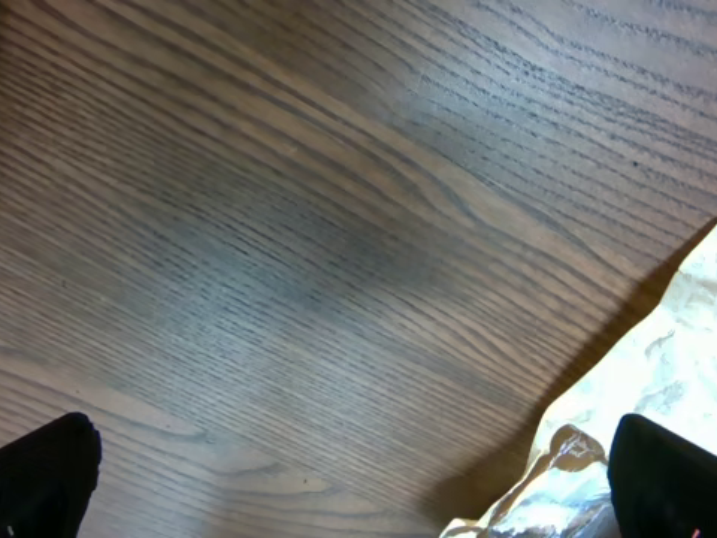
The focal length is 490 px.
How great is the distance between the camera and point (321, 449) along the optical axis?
23.4 centimetres

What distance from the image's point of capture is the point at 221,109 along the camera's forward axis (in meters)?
0.172

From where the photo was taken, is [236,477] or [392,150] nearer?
[392,150]

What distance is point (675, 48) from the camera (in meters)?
0.162

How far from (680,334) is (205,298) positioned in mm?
188

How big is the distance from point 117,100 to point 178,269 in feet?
0.221

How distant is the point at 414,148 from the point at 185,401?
15.4 centimetres

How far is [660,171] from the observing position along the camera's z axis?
17.8 cm

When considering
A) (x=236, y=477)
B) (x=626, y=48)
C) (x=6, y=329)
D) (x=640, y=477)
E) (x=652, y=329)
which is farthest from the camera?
(x=236, y=477)

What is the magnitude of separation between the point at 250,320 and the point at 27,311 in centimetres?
9.9

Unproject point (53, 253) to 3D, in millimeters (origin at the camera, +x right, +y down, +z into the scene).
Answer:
(-126, -7, 196)

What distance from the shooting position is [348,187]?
182 millimetres

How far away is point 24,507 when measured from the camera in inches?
2.77

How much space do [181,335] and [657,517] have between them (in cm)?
18.2

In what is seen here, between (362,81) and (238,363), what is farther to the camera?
(238,363)

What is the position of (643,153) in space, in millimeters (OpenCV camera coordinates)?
(102, -42, 175)

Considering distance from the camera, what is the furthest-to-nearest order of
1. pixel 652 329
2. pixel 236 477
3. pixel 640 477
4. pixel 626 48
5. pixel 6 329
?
1. pixel 236 477
2. pixel 6 329
3. pixel 652 329
4. pixel 626 48
5. pixel 640 477

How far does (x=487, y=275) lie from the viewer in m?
0.195

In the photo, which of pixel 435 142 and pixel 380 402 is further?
pixel 380 402

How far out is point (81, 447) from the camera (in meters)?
0.086

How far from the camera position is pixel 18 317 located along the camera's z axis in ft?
0.685

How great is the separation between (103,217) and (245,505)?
163mm

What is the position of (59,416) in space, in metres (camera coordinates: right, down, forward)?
(-0.145, 0.071, 0.229)
